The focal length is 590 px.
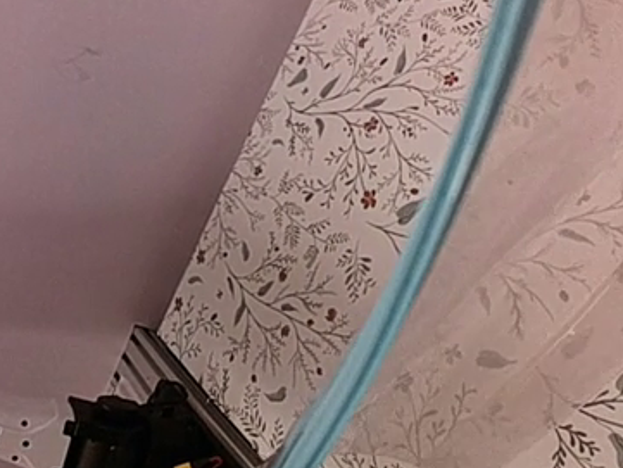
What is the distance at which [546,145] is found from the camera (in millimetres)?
400

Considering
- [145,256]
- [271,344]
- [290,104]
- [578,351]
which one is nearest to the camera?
[578,351]

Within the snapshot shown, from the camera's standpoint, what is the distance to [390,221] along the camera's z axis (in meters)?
0.488

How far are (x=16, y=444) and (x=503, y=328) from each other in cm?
38.6

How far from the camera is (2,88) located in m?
0.561

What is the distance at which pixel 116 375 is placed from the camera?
0.740m

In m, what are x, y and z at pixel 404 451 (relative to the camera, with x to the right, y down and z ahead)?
(0.069, 0.157, 0.405)

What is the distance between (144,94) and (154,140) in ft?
0.193

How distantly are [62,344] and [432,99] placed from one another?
1.735 ft

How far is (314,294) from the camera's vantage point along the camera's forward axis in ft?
1.726

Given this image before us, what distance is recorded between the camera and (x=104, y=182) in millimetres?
664

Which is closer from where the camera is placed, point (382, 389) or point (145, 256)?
point (382, 389)

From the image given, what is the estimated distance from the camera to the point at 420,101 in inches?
19.84

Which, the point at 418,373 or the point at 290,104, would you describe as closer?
the point at 418,373

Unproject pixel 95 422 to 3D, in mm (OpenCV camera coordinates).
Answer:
(-180, 163, 462)

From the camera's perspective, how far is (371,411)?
43.8cm

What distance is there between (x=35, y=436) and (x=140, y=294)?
31.8 cm

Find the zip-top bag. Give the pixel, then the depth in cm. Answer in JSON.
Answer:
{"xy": [606, 190], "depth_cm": 35.6}
